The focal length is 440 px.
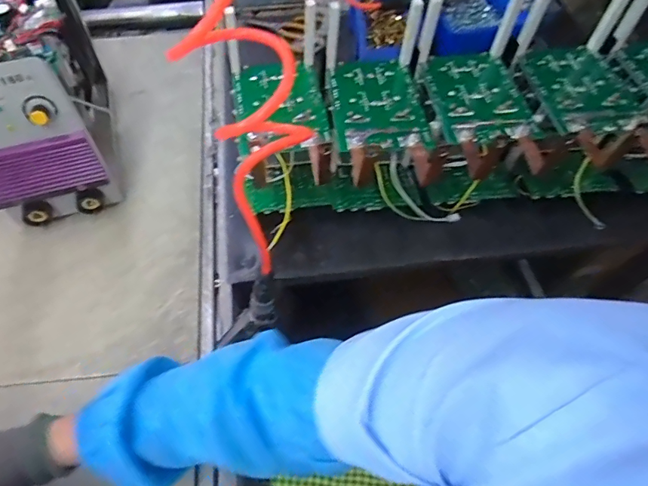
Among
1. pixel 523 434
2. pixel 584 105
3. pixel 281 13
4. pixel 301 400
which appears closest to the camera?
pixel 523 434

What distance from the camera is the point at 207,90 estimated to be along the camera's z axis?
769 mm

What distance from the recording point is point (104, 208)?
1.997 ft

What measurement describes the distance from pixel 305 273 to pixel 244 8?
0.616 meters

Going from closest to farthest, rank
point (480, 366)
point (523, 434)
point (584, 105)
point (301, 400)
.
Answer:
point (523, 434)
point (480, 366)
point (301, 400)
point (584, 105)

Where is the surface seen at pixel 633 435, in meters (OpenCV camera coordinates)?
(0.100, 0.062, 0.156)

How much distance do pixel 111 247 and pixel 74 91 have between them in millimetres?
239

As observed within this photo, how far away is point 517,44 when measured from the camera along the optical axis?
1.921ft

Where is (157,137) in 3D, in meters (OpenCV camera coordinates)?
(-0.283, -0.178, 0.703)

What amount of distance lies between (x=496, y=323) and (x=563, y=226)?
1.493 ft

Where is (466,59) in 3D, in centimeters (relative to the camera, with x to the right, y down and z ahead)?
(18.9, -24.9, 60.3)

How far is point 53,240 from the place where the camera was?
0.585 metres

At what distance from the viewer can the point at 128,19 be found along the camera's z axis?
908 mm

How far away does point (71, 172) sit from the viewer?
0.522m

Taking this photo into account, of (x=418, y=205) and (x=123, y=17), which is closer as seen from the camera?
(x=418, y=205)

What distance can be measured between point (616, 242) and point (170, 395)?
587mm

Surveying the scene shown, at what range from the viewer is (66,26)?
2.019ft

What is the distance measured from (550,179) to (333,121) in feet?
1.073

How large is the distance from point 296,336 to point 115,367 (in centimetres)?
62.5

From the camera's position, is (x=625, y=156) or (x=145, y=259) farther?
(x=625, y=156)

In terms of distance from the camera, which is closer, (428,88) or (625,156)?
(428,88)

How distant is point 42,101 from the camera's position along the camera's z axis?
17.88 inches

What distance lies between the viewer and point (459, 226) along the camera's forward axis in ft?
1.938
